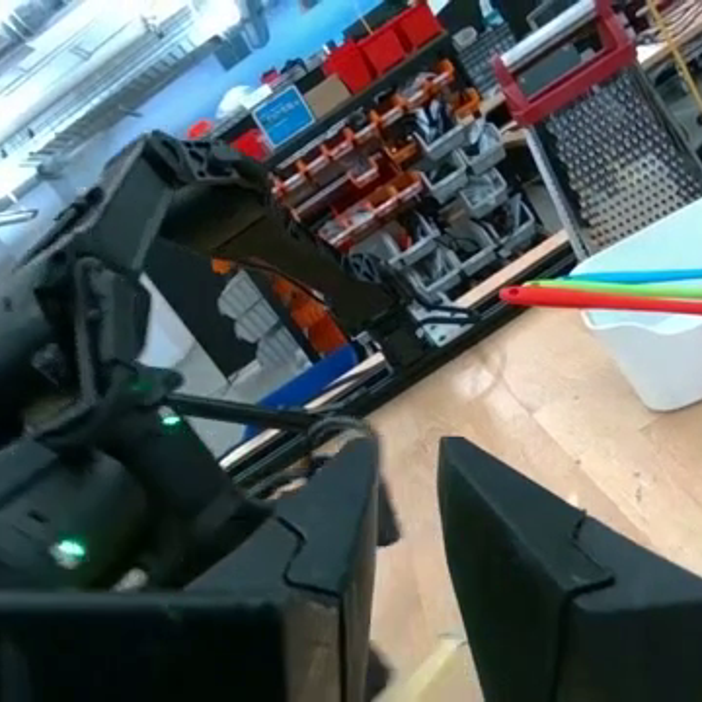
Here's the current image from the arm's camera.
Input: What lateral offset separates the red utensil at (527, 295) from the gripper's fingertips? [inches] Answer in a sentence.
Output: Measured sideways from the fingers, the position of the red utensil at (527, 295) is 5 in to the right.
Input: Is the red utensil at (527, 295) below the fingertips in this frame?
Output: No.
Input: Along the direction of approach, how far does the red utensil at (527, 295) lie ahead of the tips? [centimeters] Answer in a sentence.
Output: For the fingertips to be even with the red utensil at (527, 295), the arm must advance 35 cm.
